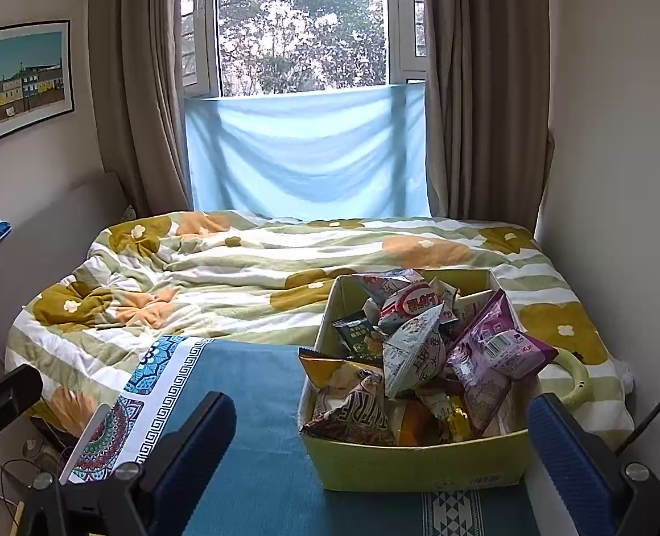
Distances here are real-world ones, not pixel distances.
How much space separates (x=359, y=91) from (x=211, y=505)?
161.4cm

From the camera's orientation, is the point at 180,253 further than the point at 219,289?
Yes

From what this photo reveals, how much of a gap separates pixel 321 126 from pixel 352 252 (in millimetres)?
746

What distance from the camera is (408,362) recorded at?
1.115 ft

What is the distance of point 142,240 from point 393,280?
123.8cm

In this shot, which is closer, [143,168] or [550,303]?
[550,303]

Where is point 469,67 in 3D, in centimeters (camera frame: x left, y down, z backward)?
(-52.7, -82.9, -116.6)

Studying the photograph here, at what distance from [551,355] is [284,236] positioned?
1154mm

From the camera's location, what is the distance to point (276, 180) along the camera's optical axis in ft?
5.642

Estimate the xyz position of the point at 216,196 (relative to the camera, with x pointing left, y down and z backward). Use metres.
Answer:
(0.617, -0.390, -1.794)

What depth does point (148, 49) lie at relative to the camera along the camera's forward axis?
3.974 ft

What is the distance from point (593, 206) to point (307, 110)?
1.289 meters

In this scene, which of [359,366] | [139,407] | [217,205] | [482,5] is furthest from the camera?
[217,205]

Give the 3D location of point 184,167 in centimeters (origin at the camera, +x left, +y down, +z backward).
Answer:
(75.0, -51.6, -162.0)

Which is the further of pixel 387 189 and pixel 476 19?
pixel 387 189

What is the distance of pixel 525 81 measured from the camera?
3.814 ft

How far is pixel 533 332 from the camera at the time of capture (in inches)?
30.35

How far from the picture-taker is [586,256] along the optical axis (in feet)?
3.212

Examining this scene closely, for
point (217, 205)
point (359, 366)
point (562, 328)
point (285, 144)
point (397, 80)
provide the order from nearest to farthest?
point (359, 366) → point (562, 328) → point (397, 80) → point (285, 144) → point (217, 205)

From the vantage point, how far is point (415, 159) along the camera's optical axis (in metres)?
1.592

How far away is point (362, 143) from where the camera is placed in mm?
1594

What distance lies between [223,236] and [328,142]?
668 millimetres

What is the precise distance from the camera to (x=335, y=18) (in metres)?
1.342
